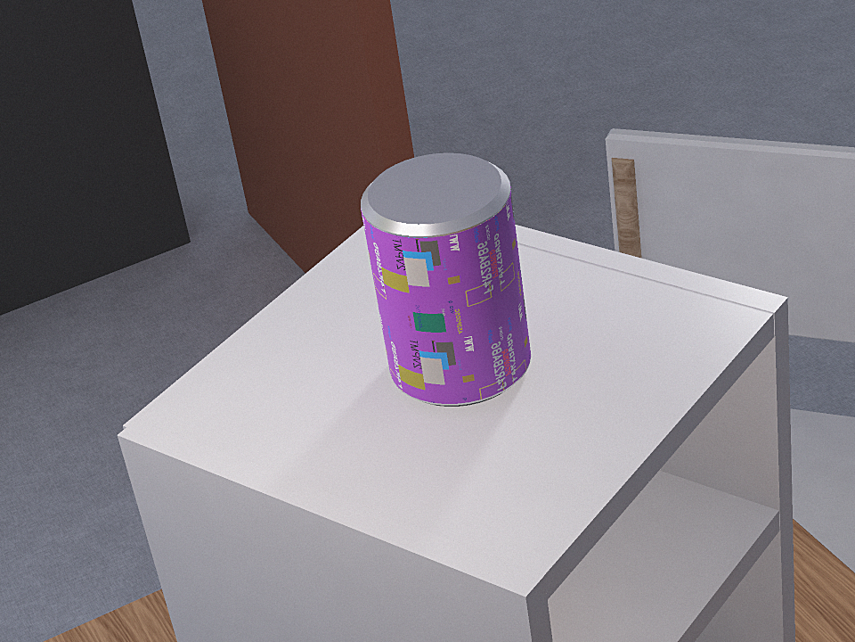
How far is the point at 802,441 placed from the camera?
7.516 feet

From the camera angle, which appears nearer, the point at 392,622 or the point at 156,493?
the point at 392,622

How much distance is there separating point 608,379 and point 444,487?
11.1 centimetres

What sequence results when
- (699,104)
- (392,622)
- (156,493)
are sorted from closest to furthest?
(392,622), (156,493), (699,104)

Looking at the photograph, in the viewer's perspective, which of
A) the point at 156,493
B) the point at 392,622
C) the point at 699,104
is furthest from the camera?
the point at 699,104

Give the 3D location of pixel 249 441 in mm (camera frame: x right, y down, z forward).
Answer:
(-90, 61, 936)

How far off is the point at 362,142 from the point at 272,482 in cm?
212.8

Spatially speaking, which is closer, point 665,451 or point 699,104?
point 665,451

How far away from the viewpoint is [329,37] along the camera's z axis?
9.698 feet

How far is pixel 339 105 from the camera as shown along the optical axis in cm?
303.7

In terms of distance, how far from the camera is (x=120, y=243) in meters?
3.669

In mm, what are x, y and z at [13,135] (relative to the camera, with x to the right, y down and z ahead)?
(-773, -347, 3451)

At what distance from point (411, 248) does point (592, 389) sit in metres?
0.127

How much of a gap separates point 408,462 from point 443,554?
71mm

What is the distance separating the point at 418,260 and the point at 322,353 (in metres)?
0.128

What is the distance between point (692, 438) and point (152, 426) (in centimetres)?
31.0

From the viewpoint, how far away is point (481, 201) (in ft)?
2.903

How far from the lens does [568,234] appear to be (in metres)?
3.590

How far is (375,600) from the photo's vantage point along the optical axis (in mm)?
893

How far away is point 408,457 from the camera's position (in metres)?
0.909

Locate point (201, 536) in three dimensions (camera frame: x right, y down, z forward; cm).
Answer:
(-11.7, 11.2, 95.9)

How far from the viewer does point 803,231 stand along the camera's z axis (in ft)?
7.106
